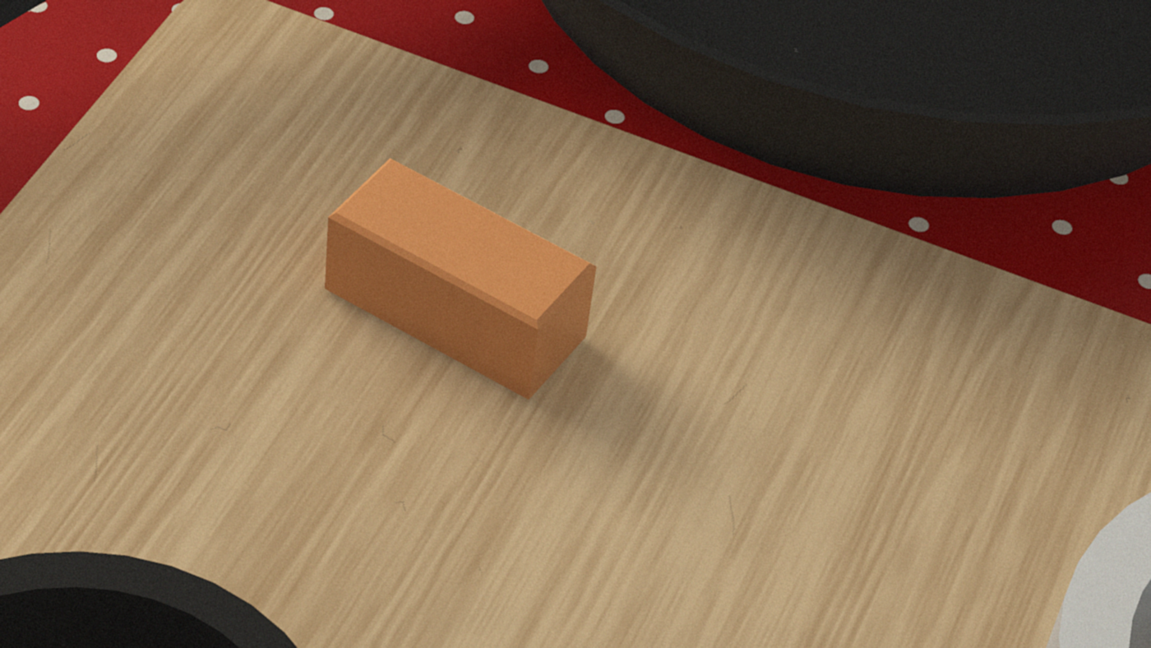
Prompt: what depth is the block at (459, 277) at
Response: 56.7 centimetres or so.

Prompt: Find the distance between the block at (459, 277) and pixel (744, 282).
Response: roughly 7.2 centimetres

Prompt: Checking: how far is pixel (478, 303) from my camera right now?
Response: The depth is 56.6 centimetres.

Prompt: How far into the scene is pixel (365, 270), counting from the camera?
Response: Looks like 58.0 centimetres.

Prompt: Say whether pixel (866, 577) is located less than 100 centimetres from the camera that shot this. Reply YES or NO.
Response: YES

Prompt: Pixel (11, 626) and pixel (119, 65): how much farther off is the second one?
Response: by 15.6 centimetres

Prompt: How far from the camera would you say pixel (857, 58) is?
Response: Somewhere near 65.5 centimetres.

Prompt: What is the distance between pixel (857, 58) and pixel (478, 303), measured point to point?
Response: Just about 13.5 centimetres.

